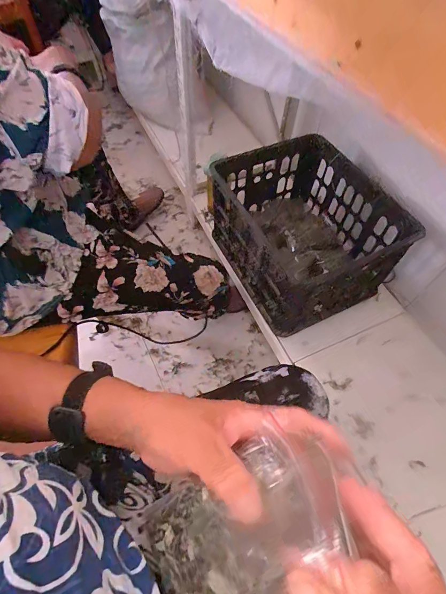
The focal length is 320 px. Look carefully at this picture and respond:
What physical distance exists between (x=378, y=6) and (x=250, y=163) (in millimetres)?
433

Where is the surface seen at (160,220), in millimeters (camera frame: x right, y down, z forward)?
(-255, -312, 1327)

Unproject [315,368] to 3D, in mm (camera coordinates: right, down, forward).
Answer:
(235, 182, 821)

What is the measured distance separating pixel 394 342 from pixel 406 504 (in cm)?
37.7

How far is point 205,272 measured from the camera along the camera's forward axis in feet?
2.059

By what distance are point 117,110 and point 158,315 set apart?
1.081m

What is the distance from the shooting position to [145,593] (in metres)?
0.217

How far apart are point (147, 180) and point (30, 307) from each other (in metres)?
1.032

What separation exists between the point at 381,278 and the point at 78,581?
0.860 m

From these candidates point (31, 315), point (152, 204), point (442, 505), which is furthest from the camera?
point (152, 204)

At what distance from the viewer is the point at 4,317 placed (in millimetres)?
507

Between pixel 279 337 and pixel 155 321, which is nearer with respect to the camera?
pixel 279 337

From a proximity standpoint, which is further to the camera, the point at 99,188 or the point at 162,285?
the point at 99,188

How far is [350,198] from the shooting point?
3.093ft

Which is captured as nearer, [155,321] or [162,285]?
[162,285]

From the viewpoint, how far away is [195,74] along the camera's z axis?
105.1 centimetres

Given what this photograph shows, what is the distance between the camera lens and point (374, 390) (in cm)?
78.8

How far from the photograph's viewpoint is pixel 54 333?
0.564 meters

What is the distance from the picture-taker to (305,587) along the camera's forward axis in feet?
0.451

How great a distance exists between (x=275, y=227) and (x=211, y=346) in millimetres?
455

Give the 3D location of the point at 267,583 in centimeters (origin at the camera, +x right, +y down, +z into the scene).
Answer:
(2.3, 15.0, 17.0)

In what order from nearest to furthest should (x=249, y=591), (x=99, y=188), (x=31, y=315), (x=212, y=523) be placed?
(x=249, y=591), (x=212, y=523), (x=31, y=315), (x=99, y=188)

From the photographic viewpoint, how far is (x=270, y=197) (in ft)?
3.485
